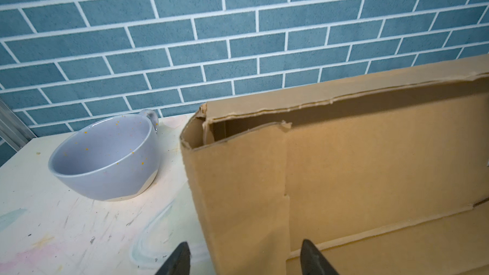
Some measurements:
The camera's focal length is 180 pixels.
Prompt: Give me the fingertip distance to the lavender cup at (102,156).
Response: 299 mm

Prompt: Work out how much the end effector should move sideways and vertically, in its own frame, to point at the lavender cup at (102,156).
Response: left 225 mm; down 66 mm

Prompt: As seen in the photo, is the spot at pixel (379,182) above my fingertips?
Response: yes

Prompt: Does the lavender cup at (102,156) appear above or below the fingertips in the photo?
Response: above

